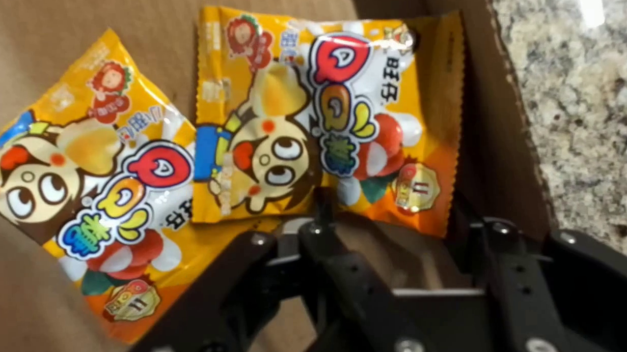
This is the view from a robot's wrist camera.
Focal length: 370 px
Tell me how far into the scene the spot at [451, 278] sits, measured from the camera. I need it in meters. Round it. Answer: About 0.17 m.
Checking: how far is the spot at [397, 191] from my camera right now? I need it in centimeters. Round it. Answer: About 16 cm.
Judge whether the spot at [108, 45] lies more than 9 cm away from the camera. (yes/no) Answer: Yes.
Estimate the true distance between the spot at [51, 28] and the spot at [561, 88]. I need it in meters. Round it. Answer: About 0.23 m.
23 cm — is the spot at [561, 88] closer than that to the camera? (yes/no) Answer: Yes.
